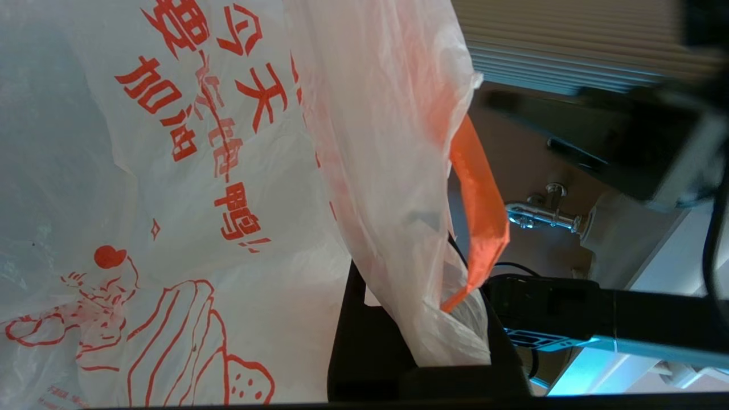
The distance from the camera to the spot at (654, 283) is 50 centimetres.
